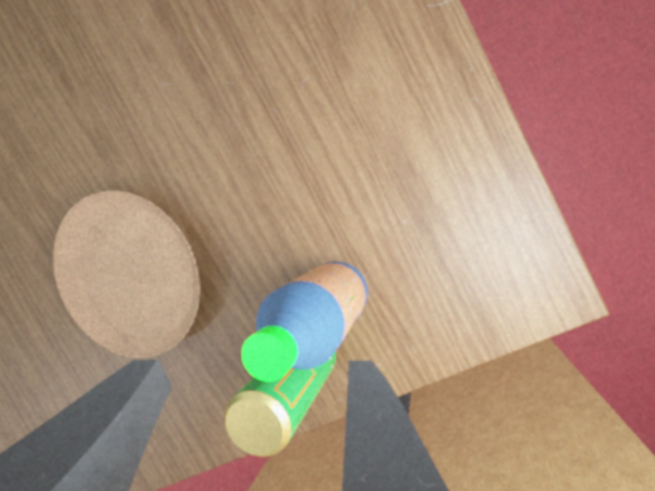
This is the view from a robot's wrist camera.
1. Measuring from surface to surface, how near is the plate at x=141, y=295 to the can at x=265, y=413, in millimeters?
about 106 millimeters
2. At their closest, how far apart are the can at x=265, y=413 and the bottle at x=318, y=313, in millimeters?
about 17 millimeters
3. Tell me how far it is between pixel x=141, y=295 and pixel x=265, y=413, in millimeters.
about 255 millimeters
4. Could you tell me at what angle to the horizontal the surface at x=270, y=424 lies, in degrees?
about 0 degrees
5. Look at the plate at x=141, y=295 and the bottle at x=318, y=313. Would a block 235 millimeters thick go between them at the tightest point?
no
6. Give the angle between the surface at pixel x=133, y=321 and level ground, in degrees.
about 0 degrees
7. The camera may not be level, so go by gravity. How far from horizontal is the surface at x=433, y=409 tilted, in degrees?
about 90 degrees
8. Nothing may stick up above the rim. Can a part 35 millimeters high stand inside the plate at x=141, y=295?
no
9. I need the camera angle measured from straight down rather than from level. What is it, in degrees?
about 18 degrees
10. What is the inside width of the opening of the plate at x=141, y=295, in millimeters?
about 186 millimeters
